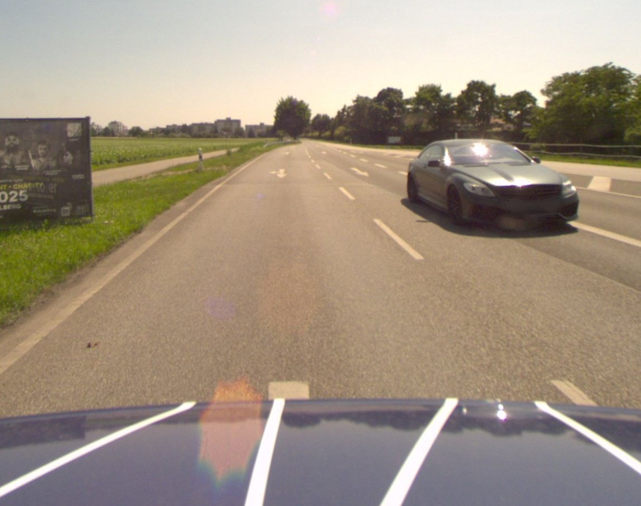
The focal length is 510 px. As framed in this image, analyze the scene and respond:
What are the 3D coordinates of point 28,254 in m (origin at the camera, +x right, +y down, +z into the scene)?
(-4.17, 0.03, 7.07)

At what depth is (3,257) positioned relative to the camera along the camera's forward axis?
701 centimetres

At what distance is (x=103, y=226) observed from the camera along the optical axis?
8.91 m

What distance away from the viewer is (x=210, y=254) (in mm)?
7453

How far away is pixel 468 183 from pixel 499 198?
0.58m

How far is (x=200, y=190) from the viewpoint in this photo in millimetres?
15378

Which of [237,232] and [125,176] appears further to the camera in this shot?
[125,176]

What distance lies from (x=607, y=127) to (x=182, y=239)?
83968 millimetres

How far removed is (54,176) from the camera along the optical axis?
8202 mm

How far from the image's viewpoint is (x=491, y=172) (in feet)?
32.4

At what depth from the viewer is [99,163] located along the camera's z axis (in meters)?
27.2

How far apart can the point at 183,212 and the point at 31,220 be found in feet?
11.5

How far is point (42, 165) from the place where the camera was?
26.3 ft

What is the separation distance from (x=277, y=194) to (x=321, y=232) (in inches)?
225

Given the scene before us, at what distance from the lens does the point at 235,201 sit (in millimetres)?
13072

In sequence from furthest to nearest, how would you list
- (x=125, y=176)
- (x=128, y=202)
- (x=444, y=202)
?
(x=125, y=176)
(x=128, y=202)
(x=444, y=202)

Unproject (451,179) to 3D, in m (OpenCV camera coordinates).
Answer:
(2.37, -1.38, 9.61)

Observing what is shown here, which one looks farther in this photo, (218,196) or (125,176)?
(125,176)

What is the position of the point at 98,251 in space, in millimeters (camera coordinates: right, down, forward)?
(-3192, -29, 7160)

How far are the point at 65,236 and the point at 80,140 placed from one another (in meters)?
1.64

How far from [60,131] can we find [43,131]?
0.86ft

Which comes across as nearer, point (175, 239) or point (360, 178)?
point (175, 239)

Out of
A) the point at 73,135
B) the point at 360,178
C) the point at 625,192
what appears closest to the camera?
the point at 73,135
